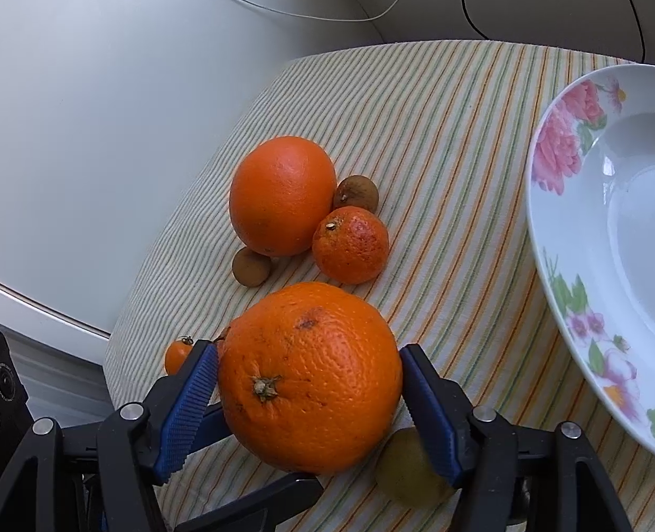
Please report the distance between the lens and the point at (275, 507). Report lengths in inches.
Roughly 3.3 in

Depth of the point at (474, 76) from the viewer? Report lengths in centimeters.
Roughly 18.0 cm

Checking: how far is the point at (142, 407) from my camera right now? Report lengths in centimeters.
Roughly 7.0 cm

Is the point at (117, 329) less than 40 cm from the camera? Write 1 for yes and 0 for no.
1

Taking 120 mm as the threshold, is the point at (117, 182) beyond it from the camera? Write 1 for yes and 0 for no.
1

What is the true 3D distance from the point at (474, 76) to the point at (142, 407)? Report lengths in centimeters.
Roughly 25.1 cm

